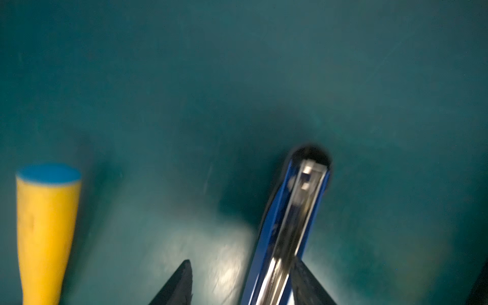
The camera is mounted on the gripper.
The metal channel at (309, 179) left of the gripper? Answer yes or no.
No
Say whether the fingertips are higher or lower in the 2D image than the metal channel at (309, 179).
Lower
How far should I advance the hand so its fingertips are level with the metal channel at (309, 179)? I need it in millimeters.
22
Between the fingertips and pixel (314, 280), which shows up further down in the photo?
Pixel (314, 280)
